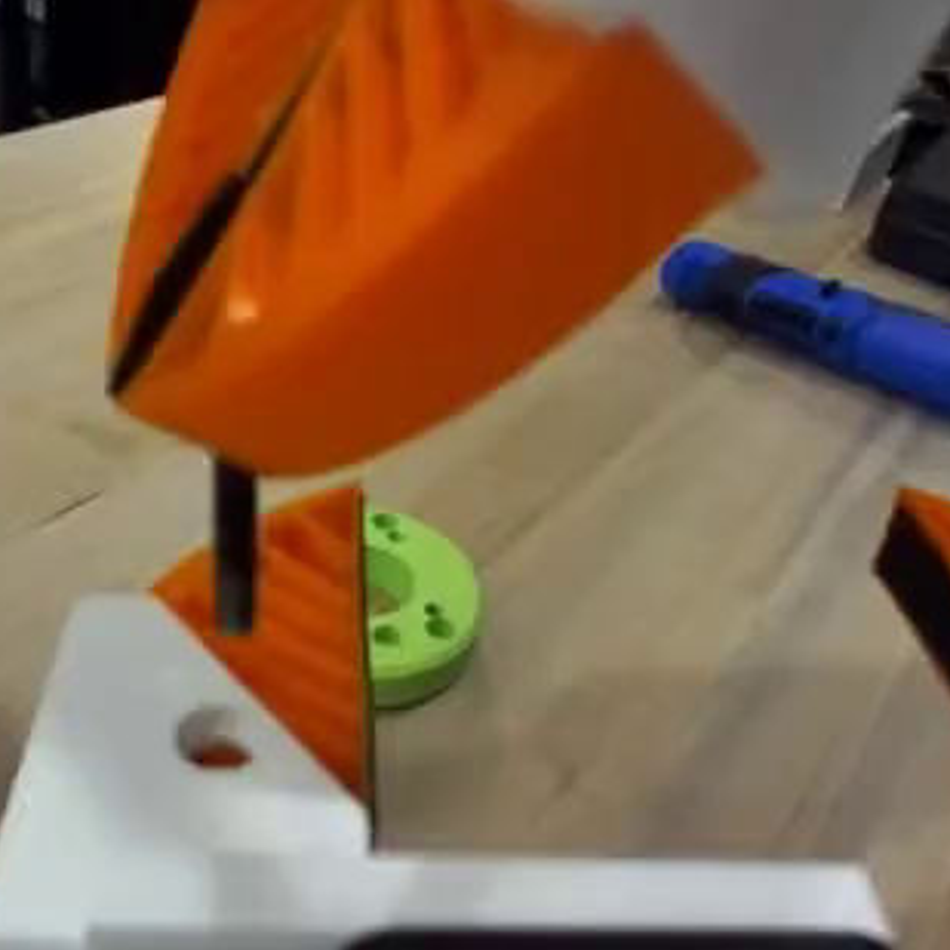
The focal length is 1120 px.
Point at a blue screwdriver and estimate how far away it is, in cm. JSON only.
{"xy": [868, 330], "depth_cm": 56.2}
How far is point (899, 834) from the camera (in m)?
0.350
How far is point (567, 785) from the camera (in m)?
0.350
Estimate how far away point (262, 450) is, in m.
0.103
